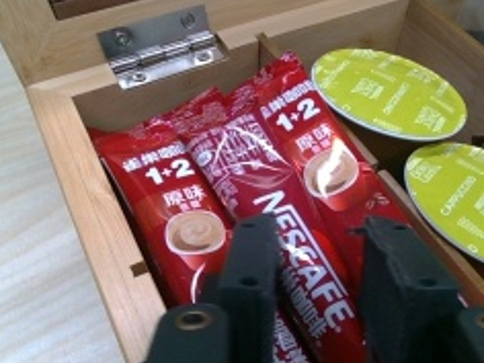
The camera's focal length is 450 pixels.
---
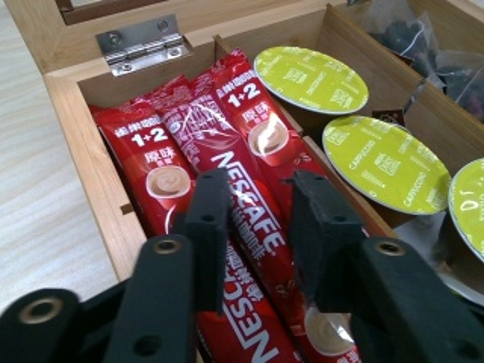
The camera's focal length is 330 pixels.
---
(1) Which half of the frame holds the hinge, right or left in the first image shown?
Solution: left
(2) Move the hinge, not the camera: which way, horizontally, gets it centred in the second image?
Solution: right
